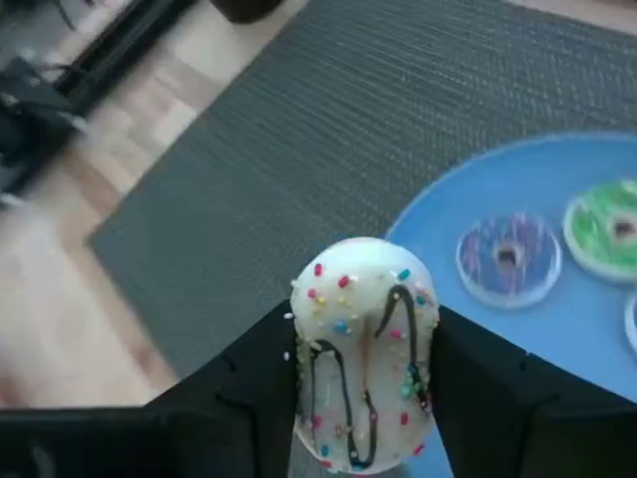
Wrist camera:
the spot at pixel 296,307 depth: 0.095 m
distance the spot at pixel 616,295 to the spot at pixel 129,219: 0.344 m
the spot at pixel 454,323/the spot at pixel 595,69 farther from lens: the spot at pixel 595,69
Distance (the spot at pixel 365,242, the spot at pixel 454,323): 0.025 m
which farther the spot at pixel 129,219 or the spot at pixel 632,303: the spot at pixel 129,219
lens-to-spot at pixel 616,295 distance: 0.205 m
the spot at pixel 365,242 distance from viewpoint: 0.096 m
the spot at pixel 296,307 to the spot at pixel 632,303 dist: 0.179 m
